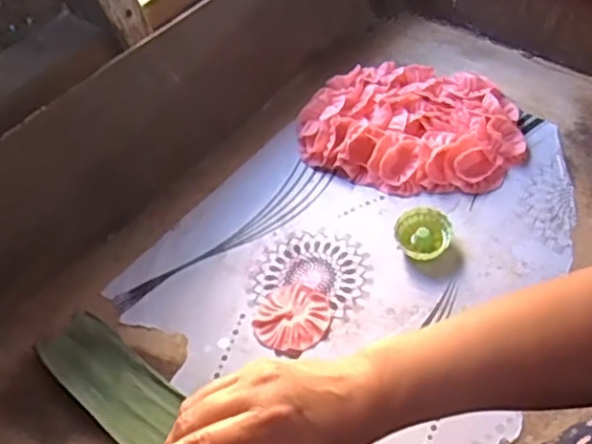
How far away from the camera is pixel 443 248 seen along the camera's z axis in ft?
2.231

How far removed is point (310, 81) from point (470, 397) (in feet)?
2.045

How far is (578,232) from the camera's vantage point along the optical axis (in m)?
0.680

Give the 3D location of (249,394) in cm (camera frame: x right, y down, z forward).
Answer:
(-2.2, 8.7, 34.9)

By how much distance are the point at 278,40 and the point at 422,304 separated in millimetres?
401

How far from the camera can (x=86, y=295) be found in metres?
0.749

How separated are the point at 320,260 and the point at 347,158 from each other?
13.3 cm

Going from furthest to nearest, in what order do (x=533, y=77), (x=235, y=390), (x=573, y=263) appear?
(x=533, y=77) → (x=573, y=263) → (x=235, y=390)

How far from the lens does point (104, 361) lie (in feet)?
2.275

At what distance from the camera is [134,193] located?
0.780 m

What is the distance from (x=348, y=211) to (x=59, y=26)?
15.60 inches

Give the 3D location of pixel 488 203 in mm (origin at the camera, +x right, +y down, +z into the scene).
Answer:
(217, -21, 721)

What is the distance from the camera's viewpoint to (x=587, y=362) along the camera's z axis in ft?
1.221

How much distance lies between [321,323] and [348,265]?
2.88 inches

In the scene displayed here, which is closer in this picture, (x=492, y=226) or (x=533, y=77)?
(x=492, y=226)

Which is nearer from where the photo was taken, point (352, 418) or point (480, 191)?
point (352, 418)

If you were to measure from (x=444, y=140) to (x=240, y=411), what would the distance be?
49.6 centimetres

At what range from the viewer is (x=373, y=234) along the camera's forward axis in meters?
0.729

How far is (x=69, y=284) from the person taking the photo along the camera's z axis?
764 mm

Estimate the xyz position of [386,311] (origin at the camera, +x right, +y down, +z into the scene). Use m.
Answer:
(0.094, 0.090, 0.671)

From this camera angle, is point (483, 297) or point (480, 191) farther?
point (480, 191)

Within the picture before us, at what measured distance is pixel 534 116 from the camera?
78.9cm

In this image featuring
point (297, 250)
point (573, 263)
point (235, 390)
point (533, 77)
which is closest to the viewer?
point (235, 390)
